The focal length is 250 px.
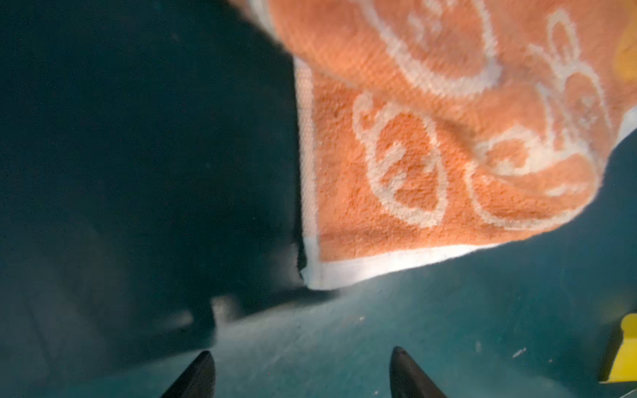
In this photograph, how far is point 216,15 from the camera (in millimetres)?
73

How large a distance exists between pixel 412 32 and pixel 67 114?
4.01 inches

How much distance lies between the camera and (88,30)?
0.07 m

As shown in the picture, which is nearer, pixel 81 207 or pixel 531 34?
pixel 81 207

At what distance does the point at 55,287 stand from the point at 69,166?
40 millimetres

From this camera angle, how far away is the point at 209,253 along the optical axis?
92mm

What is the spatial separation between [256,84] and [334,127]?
3.0 centimetres

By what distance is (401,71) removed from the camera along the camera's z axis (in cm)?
7.5

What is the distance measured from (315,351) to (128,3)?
14.3cm

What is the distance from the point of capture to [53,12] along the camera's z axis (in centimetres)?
6.1

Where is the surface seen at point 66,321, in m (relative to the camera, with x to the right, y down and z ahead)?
(-0.090, 0.041, 0.081)

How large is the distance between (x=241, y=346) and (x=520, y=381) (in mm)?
219

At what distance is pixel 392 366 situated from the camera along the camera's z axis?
0.09 meters

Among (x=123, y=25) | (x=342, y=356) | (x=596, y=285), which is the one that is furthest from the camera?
(x=596, y=285)

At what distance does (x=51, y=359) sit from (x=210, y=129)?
9.8cm

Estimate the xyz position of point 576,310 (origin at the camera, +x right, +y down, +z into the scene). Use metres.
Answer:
(0.188, 0.077, 0.193)

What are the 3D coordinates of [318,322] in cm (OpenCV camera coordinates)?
(0.0, 5.5, 11.8)

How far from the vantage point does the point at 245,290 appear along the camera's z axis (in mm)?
101

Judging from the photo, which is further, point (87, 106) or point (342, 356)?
point (342, 356)

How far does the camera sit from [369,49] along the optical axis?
2.82 inches

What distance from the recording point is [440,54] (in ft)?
0.25

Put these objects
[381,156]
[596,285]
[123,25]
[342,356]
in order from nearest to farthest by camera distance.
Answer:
[123,25]
[381,156]
[342,356]
[596,285]

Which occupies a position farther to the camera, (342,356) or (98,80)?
(342,356)
